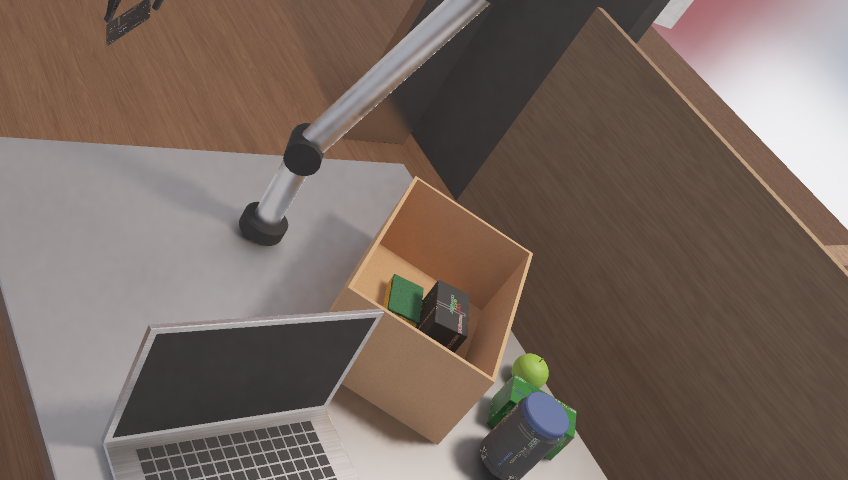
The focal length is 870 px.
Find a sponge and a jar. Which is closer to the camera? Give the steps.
Sponge: pixel (404, 299), depth: about 154.4 cm
Jar: pixel (524, 436), depth: about 133.5 cm
Comparison: 133.5 < 154.4
Closer to the camera: jar
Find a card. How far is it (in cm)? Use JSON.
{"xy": [128, 21], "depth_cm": 130.2}
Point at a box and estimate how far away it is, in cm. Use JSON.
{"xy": [445, 315], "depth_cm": 148.8}
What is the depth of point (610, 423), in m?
1.839
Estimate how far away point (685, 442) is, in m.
1.707
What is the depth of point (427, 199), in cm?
159.7
